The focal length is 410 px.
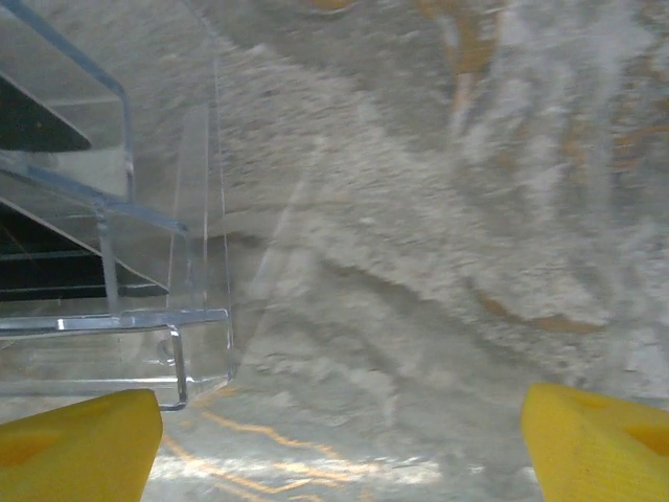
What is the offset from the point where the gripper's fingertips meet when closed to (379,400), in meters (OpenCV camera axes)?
(0.012, 0.008, 0.026)

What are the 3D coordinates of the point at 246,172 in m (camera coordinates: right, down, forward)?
(-0.026, -0.023, 0.119)

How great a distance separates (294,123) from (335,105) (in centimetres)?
1.3

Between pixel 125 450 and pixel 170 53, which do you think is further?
pixel 170 53

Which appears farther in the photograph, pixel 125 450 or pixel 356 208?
pixel 356 208

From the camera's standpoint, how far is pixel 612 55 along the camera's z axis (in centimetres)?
10.8

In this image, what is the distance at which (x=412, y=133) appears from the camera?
11.4 centimetres

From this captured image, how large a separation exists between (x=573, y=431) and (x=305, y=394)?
0.232ft

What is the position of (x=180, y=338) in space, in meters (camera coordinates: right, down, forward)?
(-0.047, 0.026, 0.122)

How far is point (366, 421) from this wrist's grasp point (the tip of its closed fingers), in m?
0.03

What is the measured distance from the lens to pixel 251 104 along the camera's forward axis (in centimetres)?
11.7

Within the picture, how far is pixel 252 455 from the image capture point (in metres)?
0.12

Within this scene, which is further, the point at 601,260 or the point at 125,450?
the point at 601,260

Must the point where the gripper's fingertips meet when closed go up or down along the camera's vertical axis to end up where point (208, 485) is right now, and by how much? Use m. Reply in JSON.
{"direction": "down", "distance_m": 0.037}

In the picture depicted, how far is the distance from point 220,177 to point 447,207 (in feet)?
0.22

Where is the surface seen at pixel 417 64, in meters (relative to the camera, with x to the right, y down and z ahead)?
(0.023, -0.052, 0.113)

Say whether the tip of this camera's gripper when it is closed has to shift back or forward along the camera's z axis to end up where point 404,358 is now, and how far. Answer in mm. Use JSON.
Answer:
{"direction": "forward", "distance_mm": 24}

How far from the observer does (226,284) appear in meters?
0.12

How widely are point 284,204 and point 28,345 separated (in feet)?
0.31

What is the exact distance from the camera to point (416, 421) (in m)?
0.12

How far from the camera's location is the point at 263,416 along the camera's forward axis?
0.401 ft

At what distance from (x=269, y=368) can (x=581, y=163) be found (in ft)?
0.35

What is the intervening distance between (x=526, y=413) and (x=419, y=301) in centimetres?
3.8

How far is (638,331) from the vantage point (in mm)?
111

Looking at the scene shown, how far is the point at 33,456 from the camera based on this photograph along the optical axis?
2.73 inches
